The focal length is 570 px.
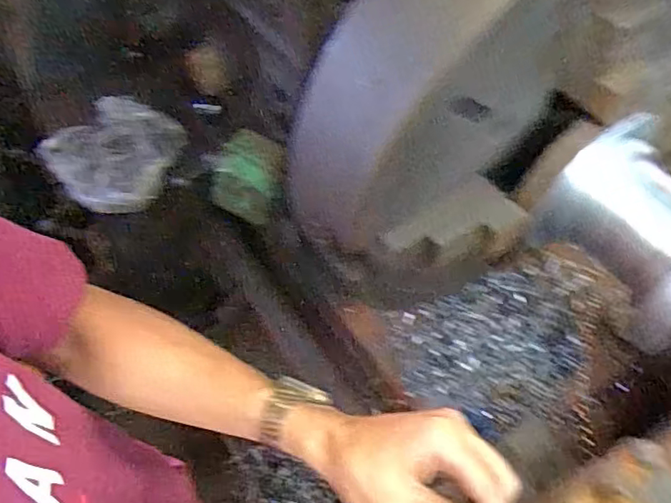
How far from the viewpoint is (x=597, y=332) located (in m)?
0.83

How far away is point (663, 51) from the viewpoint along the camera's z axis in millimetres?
622

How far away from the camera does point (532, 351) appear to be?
32.02 inches

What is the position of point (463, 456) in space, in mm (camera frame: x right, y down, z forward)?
(75, 119, 332)

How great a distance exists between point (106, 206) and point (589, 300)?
29.43 inches

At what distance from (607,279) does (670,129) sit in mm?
1245

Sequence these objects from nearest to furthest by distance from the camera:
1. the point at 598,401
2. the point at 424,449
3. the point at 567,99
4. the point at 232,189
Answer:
the point at 424,449
the point at 567,99
the point at 232,189
the point at 598,401

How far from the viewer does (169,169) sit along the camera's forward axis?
908mm

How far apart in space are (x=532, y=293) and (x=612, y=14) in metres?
0.51

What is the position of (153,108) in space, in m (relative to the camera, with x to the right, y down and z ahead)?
(-0.303, -0.238, 0.947)

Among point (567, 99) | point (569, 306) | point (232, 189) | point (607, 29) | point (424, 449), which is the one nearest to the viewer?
point (424, 449)

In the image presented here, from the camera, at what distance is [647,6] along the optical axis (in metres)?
0.43

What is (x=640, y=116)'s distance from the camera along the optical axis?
502 mm

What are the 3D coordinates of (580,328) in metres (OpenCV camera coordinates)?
(0.360, 0.113, 0.837)

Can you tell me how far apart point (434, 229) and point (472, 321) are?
36.4 centimetres

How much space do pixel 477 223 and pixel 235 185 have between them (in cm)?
30.2

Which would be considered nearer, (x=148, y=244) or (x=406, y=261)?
(x=406, y=261)

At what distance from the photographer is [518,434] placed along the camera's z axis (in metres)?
0.71

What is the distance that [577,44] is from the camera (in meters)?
0.45

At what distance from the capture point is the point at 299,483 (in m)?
1.03

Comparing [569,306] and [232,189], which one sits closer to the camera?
[232,189]

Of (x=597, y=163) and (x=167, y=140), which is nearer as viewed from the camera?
(x=597, y=163)

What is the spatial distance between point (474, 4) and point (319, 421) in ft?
1.01
